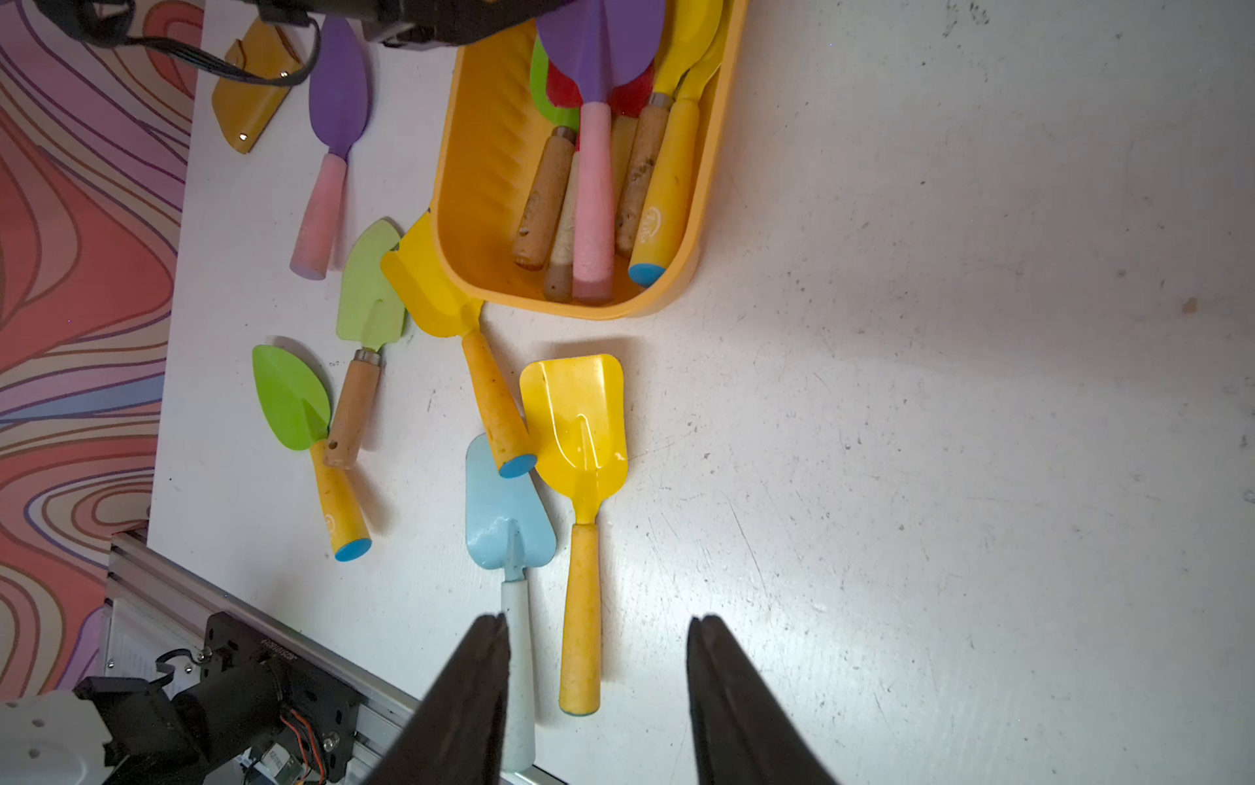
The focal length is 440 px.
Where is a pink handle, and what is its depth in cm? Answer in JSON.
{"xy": [319, 224], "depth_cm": 36.3}
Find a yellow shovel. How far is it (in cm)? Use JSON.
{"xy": [442, 309], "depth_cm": 34.0}
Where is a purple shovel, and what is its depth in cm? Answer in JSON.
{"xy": [337, 80], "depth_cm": 38.2}
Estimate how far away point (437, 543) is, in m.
0.34
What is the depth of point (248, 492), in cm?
42.4
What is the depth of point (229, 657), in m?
0.41
